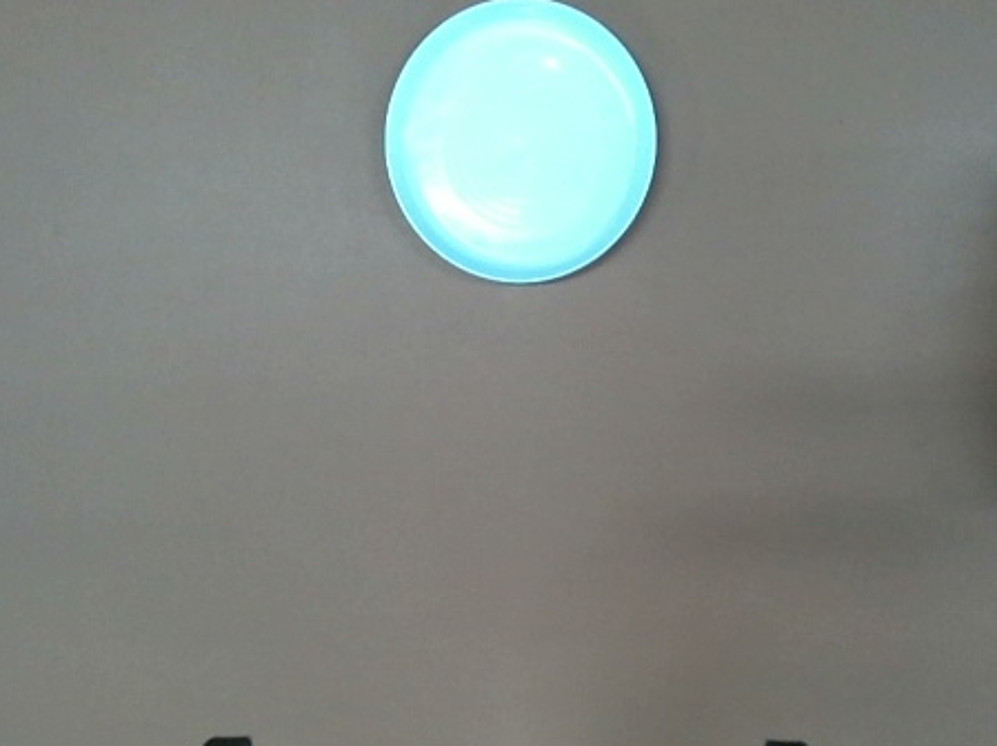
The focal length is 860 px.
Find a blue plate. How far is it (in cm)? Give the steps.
Position in the image: (522, 134)
Endpoints: (387, 140), (656, 140)
Span in pixels = 656 - 387 = 269 px
Real span ~ 18.3 cm
Distance = focal length * real span / span in pixels = 860 * 18.3 / 269 = 58.5 cm
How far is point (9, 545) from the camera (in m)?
0.68
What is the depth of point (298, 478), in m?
0.66
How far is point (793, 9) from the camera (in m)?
0.57
